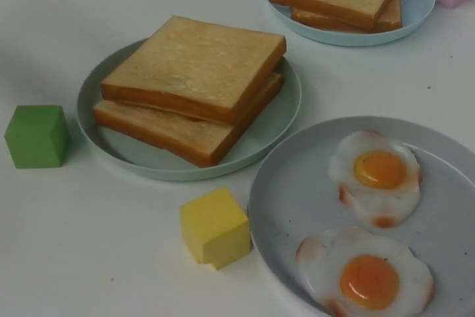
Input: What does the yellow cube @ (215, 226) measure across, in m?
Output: Approximately 0.046 m.
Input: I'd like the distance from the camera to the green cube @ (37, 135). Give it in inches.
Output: The depth is 17.5 in.
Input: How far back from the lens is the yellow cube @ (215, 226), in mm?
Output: The yellow cube @ (215, 226) sits about 379 mm away.
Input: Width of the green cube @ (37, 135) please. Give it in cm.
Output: Approximately 4.9 cm.
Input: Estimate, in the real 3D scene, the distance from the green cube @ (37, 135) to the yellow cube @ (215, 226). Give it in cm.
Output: About 16.3 cm apart.
